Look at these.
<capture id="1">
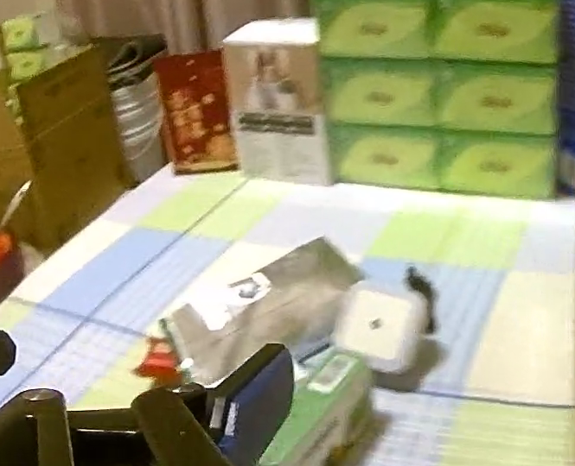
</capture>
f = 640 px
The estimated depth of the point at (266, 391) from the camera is 0.116 m.
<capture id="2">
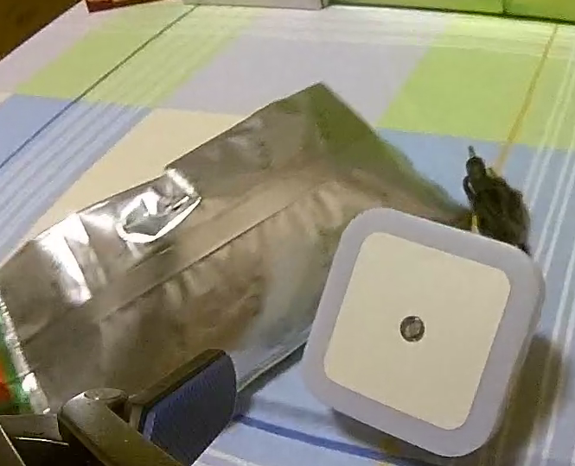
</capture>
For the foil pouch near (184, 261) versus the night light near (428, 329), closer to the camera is the night light.
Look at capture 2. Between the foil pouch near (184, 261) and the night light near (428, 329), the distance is 0.084 m.
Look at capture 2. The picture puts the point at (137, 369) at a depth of 0.210 m.
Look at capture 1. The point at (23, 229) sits 1.369 m from the camera.
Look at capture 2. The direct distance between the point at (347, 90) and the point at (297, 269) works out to 0.168 m.
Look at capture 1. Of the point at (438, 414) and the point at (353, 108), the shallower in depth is the point at (438, 414).
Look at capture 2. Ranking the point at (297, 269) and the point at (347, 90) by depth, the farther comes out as the point at (347, 90).
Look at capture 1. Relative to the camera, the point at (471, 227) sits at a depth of 0.660 m.
